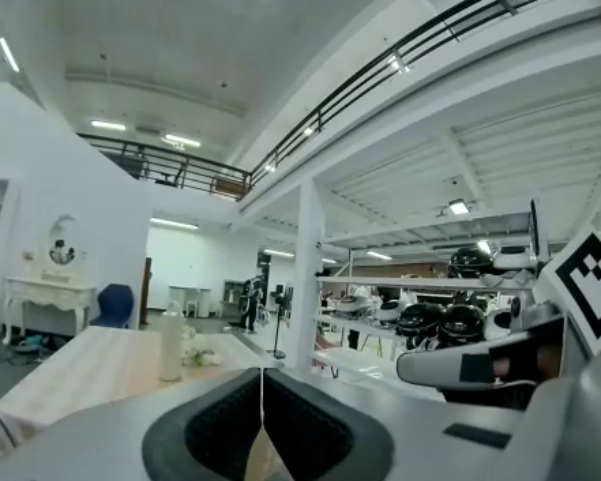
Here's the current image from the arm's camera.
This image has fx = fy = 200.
> Less than 90 cm between the lens and the bottle at pixel (172, 345)? Answer yes or no.
yes
> Less than 60 cm between the lens and point (172, 349)? Answer yes or no.
yes
> Less than 100 cm between the lens and point (340, 196)? Answer yes or no.
no
> Less than 43 cm between the lens and point (221, 339)? Answer yes or no.
no
> Less than 900 cm between the lens and point (157, 105)? Answer yes or no.
yes
